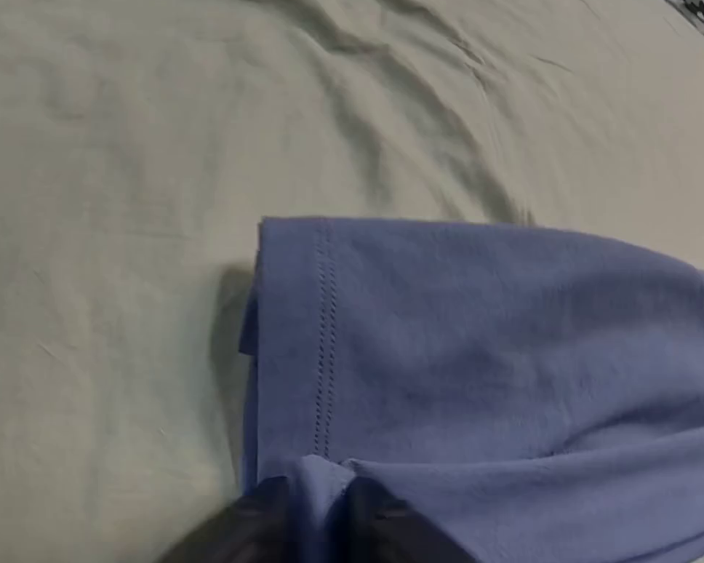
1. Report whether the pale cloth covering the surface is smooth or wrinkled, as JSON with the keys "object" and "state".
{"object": "pale cloth", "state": "wrinkled"}
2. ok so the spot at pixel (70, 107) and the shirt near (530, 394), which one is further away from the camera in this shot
Looks like the spot at pixel (70, 107).
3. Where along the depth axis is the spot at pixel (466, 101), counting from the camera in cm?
Roughly 21 cm from the viewpoint.
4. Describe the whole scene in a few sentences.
A piece of blue-purple fabric with a stitched hem lies on a wrinkled, pale greenish-beige cloth surface. At the bottom edge, dark, blurry gripper fingers appear to be pinching part of the fabric.
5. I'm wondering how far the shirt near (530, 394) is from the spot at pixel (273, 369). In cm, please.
Around 8 cm.
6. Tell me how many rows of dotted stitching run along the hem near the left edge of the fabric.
There are two rows of dotted stitching.
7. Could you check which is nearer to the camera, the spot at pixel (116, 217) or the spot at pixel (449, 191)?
Closer: the spot at pixel (116, 217)
